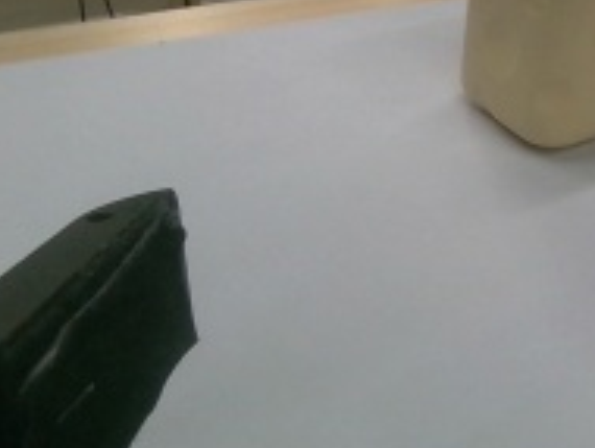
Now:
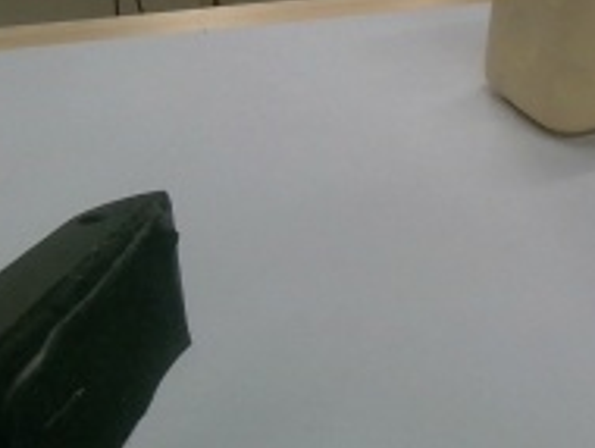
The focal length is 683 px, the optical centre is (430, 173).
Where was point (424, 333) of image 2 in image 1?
[401, 399]
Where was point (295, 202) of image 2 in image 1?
[260, 244]
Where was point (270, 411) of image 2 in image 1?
out of view
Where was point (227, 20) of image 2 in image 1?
[187, 24]
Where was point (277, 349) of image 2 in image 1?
[240, 427]
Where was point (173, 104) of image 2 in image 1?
[127, 132]
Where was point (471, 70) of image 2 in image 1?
[447, 77]
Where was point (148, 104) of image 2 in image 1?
[99, 134]
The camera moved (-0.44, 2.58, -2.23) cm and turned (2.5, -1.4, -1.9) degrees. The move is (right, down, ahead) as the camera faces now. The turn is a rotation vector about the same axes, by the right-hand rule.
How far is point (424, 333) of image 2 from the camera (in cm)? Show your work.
Match in image 1: (401, 399)
Lens distortion: small
With the camera's turn undone = (401, 399) rotated by (-2.5, 1.4, 1.9) degrees = (409, 432)
Shift in y = 432 - 333 = 99 px
Pixels from centre = 432 - 173 = 259 px
Depth = (focal length · move down - pixels from centre · move ahead) / shift = (683 · 2.58 - 259 · (-2.23)) / 99 = (1762.14 - (-577.57)) / 99 = 2339.71 / 99 = 23.6 cm
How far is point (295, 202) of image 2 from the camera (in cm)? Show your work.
Match in image 1: (260, 244)
Lens distortion: small
With the camera's turn undone = (260, 244) rotated by (-2.5, 1.4, 1.9) degrees = (274, 268)
Shift in y = 268 - 202 = 66 px
Pixels from centre = 268 - 173 = 95 px
Depth = (focal length · move down - pixels from centre · move ahead) / shift = (683 · 2.58 - 95 · (-2.23)) / 66 = (1762.14 - (-211.85)) / 66 = 1973.99 / 66 = 29.9 cm
